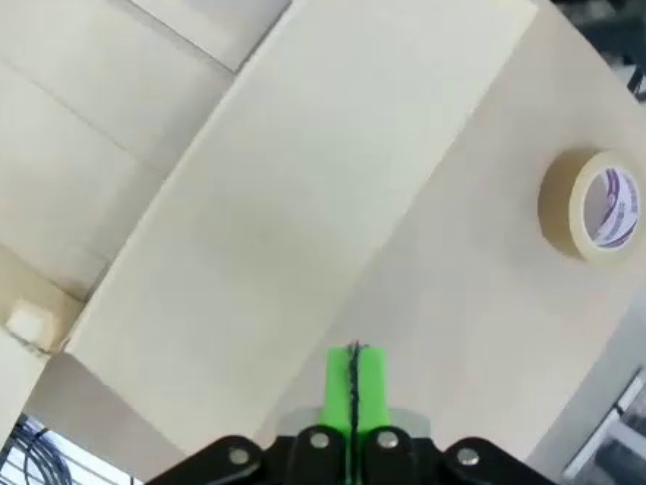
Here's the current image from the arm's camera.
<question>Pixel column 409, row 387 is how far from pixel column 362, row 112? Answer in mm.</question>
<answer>~281 millimeters</answer>
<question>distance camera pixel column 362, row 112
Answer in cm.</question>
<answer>Estimated at 29.6 centimeters.</answer>
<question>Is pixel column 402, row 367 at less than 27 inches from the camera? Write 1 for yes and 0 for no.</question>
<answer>1</answer>
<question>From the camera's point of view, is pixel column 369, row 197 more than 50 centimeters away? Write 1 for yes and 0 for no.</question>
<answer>0</answer>
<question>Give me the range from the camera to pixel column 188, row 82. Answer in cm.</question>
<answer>Around 38.7 centimeters.</answer>
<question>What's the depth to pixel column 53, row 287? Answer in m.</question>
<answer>Roughly 0.383 meters.</answer>
